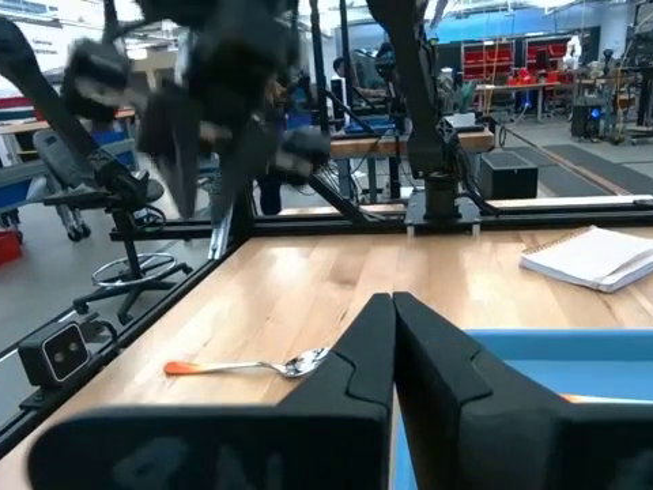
Operator: Depth order question: does point (645,355) come after point (121,470) going away from the camera?
Robot: yep
Operator: Depth order question: does point (208,274) come after point (144,296) going away from the camera?
Robot: nope
Operator: Depth order question: does point (218,360) come after point (169,321) going away from the camera?
Robot: nope
Operator: Where along the depth axis is point (199,270), counting from the camera? (in inches) Leave out the unit.
Robot: 26.7
Operator: What is the direct line distance between point (208,274) and point (645,355)? (in inches) Leave out the unit.
Robot: 21.8
